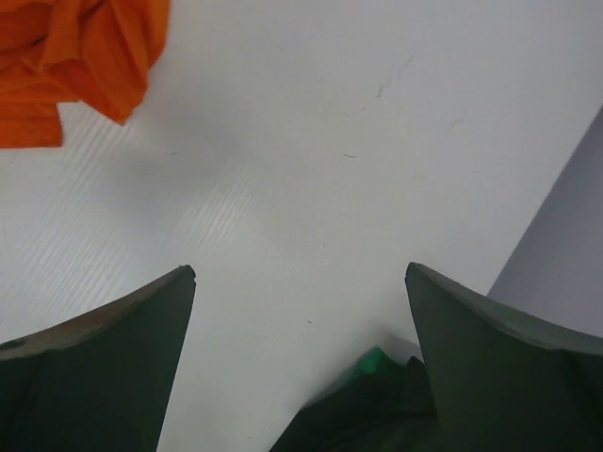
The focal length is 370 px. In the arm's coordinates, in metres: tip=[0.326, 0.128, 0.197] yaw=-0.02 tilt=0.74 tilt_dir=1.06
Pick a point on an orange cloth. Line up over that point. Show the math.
Orange cloth: at (75, 57)
Spot straight below the gripper: (217, 202)
Offset right in the picture ≈ -0.086 m
Offset up in the picture ≈ 0.101 m
Picture right, in the arm's axes = (cos(yaw), sin(yaw)) = (cos(-0.02), sin(-0.02)) = (1.000, -0.020)
Picture up, in the arm's axes = (-sin(yaw), cos(yaw)) = (0.020, 1.000)
Move = offset right × picture right + offset up × picture up = -0.086 × (1.000, -0.020) + 0.101 × (0.020, 1.000) = (-0.084, 0.103) m
Target = tip + move = (0.326, 0.128) + (-0.084, 0.103) = (0.242, 0.231) m
Length of the move = √((-0.084)² + 0.103²) = 0.133 m
Lined up to begin with (within 0.02 m)? 0.133 ≥ 0.02, so no
